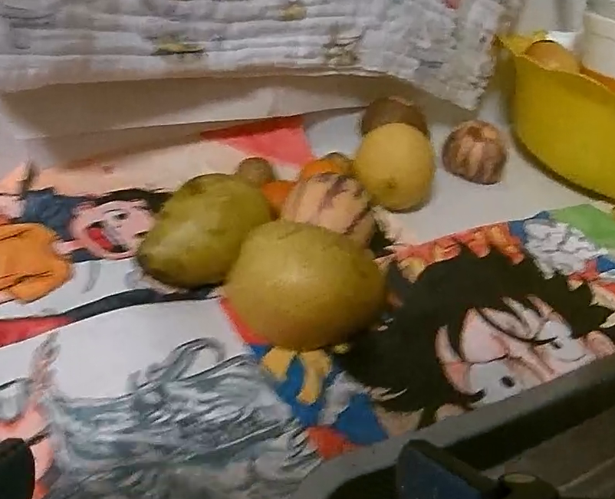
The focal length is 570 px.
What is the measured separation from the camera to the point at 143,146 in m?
0.377

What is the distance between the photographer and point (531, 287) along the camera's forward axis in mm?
321

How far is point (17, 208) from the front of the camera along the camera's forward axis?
0.323 m

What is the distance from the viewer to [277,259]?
9.33 inches

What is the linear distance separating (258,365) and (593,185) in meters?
0.343

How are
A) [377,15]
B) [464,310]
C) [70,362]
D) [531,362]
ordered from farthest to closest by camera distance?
[377,15], [464,310], [531,362], [70,362]

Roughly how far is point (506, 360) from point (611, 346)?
3.14 inches

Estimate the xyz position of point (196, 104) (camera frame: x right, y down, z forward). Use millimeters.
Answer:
(-71, -97, 365)

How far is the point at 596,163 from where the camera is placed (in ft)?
1.372

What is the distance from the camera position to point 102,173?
362 mm

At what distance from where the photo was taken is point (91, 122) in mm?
328

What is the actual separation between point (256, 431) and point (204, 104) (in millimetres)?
235

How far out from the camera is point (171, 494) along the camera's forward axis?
0.600 feet

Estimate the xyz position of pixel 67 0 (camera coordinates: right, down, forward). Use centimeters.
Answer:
(-11.7, -13.2, 25.3)

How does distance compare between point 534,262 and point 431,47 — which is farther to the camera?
point 431,47

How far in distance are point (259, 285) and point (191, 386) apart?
0.051m

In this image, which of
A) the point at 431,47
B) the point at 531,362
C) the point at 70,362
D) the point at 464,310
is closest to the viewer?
the point at 70,362

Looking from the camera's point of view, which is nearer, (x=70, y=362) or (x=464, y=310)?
(x=70, y=362)

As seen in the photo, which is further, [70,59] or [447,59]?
[447,59]

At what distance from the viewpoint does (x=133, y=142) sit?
37.0 cm

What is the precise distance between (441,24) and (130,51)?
246mm

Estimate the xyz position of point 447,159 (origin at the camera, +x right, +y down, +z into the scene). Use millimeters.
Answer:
(112, -73, 441)

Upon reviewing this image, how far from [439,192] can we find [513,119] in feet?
0.484
